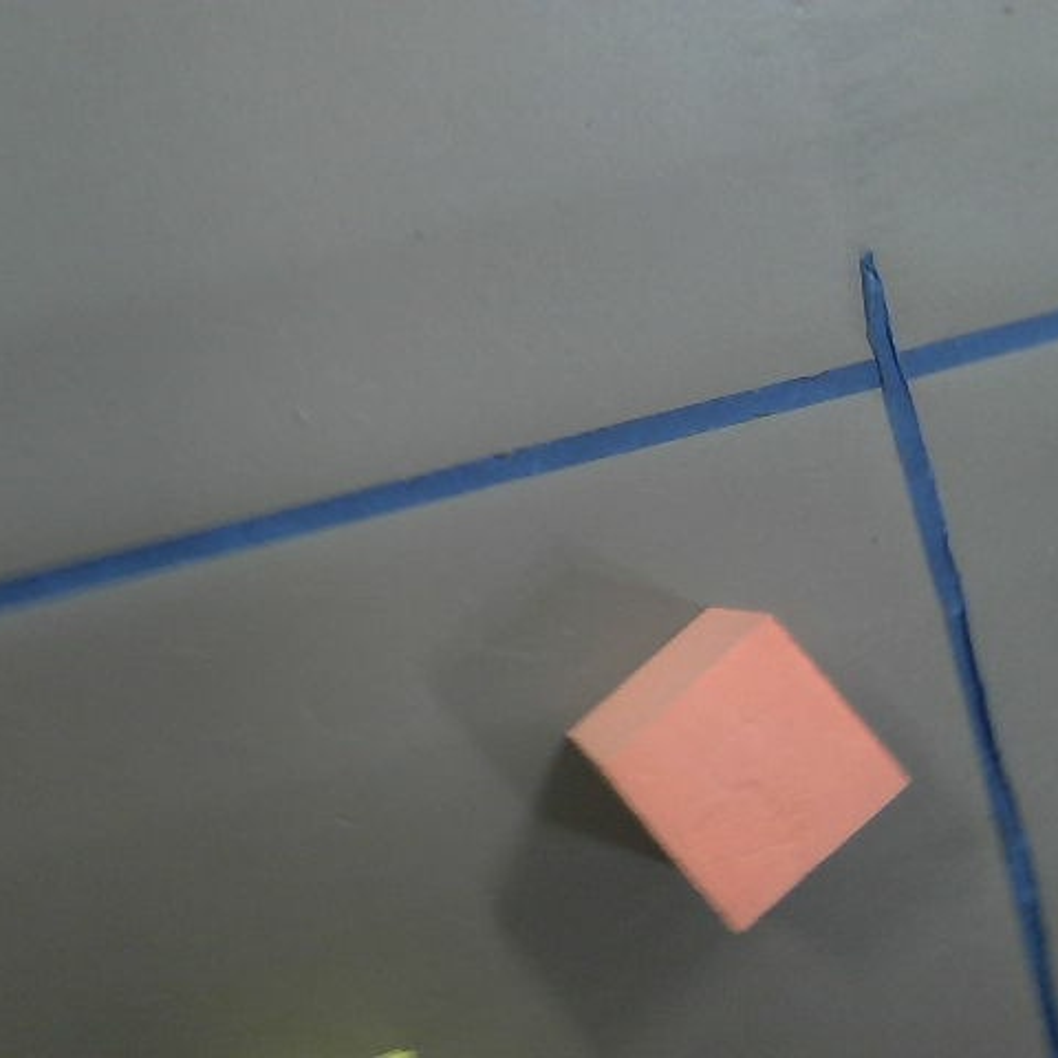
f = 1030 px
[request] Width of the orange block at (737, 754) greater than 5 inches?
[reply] No
